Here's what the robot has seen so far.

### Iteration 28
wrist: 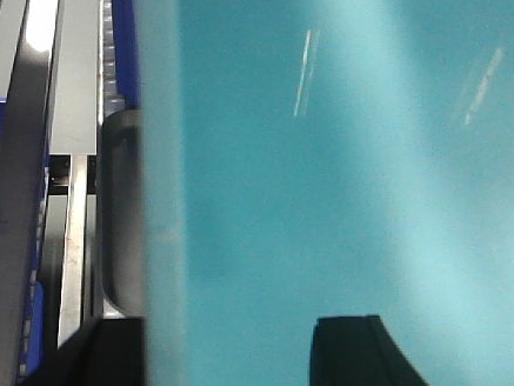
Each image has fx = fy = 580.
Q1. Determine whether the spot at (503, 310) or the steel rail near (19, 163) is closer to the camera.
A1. The spot at (503, 310)

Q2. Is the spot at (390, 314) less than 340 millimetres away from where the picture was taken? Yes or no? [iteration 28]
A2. Yes


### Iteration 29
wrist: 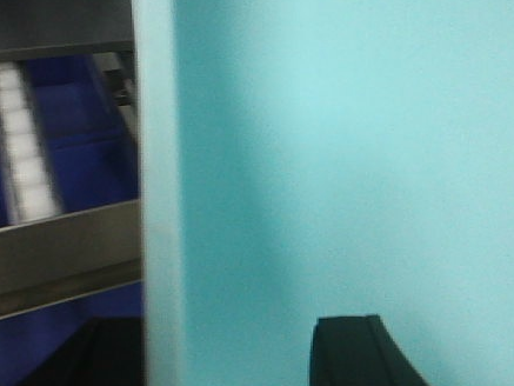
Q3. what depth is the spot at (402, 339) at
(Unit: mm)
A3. Around 181 millimetres

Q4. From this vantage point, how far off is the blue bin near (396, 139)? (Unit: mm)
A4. Around 191 millimetres

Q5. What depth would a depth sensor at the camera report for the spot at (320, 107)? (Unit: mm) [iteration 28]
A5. Around 221 millimetres


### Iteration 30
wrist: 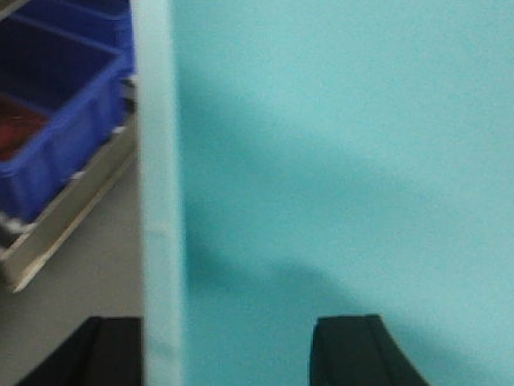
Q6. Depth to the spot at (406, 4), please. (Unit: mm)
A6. Around 164 millimetres

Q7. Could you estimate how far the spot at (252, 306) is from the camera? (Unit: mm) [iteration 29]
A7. Around 170 millimetres

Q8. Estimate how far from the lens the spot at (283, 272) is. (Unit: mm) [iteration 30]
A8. Around 170 millimetres

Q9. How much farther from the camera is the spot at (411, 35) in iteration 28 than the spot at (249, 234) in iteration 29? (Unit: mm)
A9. 38 millimetres

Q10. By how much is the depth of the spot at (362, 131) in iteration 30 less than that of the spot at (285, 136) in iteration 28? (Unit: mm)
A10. 61 millimetres

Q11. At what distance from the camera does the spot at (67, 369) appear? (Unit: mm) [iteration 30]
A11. Around 89 millimetres

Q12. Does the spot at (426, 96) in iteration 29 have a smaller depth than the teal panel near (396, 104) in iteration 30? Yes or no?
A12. No

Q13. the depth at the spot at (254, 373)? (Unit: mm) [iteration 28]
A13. Around 212 millimetres

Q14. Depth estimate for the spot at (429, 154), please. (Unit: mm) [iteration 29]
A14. Around 194 millimetres

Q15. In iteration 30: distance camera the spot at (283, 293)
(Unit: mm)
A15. Around 170 millimetres

